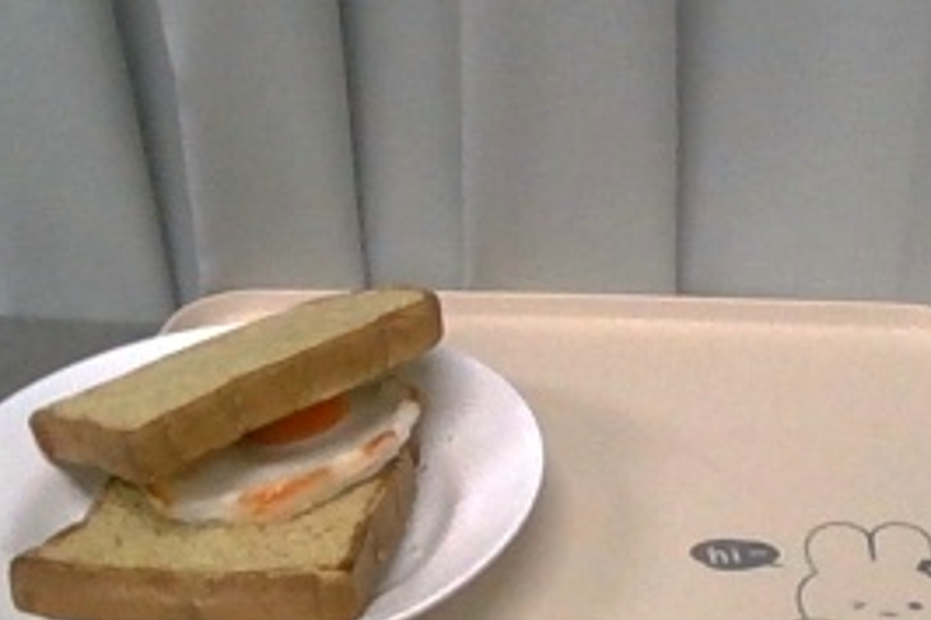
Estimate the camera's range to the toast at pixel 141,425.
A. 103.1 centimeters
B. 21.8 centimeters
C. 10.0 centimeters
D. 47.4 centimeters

D. 47.4 centimeters

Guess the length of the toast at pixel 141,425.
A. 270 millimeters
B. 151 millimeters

B. 151 millimeters

